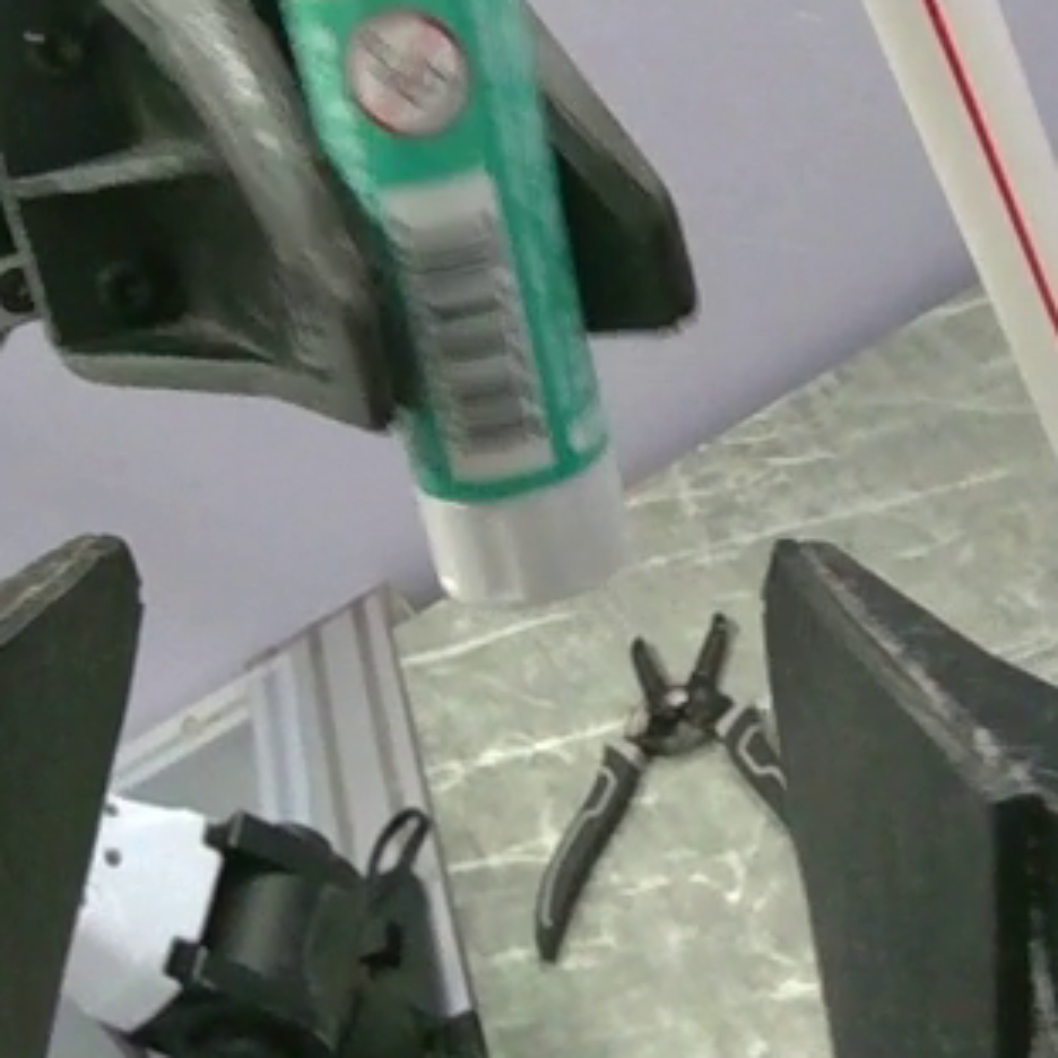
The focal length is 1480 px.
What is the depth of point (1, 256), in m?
0.195
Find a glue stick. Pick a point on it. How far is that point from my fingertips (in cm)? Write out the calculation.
Where the fingertips would meet: pixel (451, 575), depth: about 14.9 cm
Glue stick: pixel (452, 194), depth: about 12.4 cm
Forward = object depth - fingertip depth = 12.4 - 14.9 = -2.5 cm
Right of the fingertips: about 0.1 cm
Down from the fingertips: about -3.5 cm
Total distance = sqrt(forward^2 + right^2 + down^2) = sqrt((-2.5)^2 + 0.1^2 + (-3.5)^2) = 4.3 cm
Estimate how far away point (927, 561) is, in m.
0.665
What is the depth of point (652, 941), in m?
0.595
